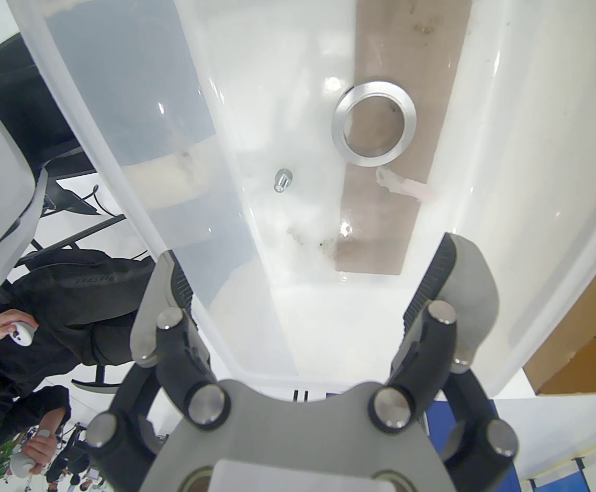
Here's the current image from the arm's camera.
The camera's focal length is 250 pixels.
Between point column 239, row 42 and point column 89, row 4, the more distant from the lens is point column 239, row 42.
The depth offset of point column 111, row 208 relative to point column 381, row 107 is 20.7 inches.
Point column 34, row 274 lies at roughly 29.2 inches from the camera.
The actual distance between point column 111, row 208 and point column 89, row 4 is close to 29.5 inches.
From the viewpoint of this photo, point column 544, row 66 is 5.0 inches away.
By my estimate, point column 302, row 300 is 11.2 inches from the camera.
